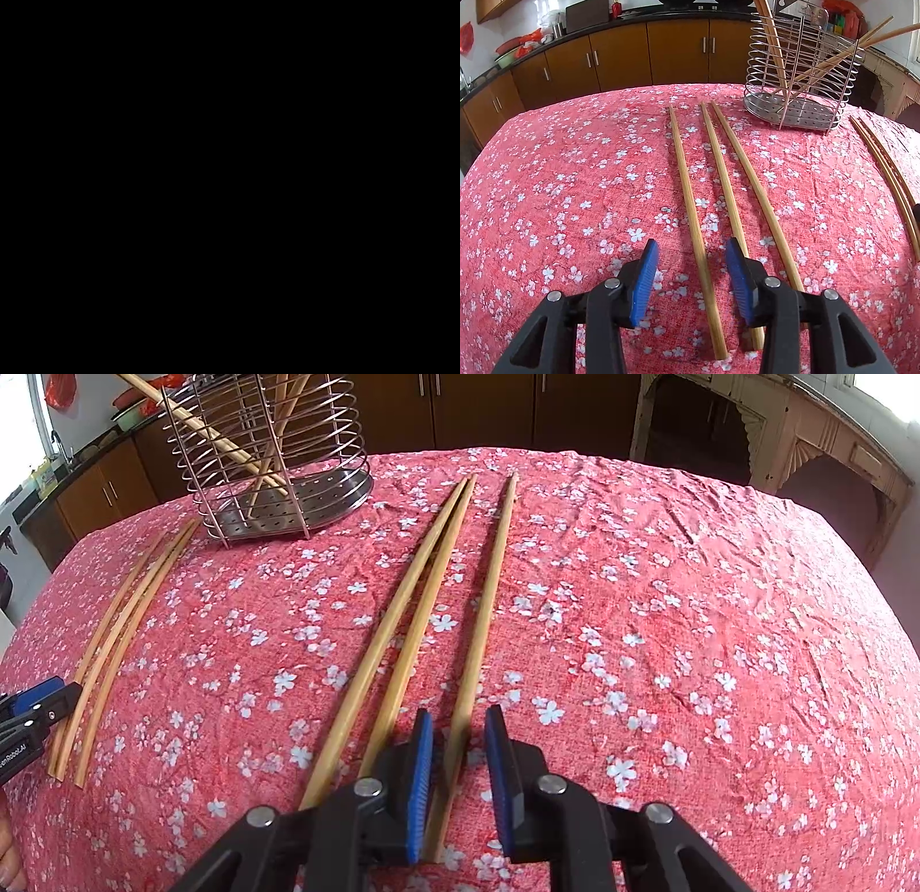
The camera is separated from the red flowered tablecloth at (563,194) by sixteen centimetres.
The camera depth at the surface at (685,44) is one hundred two centimetres.
The distance between the lens and the surface at (539,186) is sixteen centimetres.
Seen from the camera, the surface at (835,172) lies at a depth of seventeen centimetres.
Of the surface at (603,135) and the surface at (660,67), the shallower in depth is the surface at (603,135).
